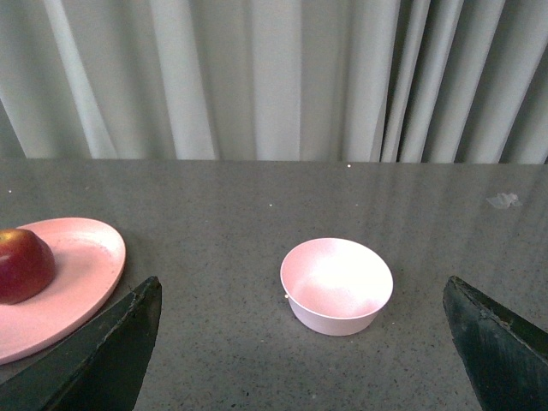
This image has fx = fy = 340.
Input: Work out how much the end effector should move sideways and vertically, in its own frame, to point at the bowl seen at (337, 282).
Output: Shift 71 mm to the right and 227 mm down.
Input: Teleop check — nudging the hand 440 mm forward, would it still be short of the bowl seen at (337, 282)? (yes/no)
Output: No
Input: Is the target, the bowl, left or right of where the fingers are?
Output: I'm going with right.
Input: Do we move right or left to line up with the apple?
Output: For the apple, it's left.
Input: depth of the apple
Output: 390 mm or so.
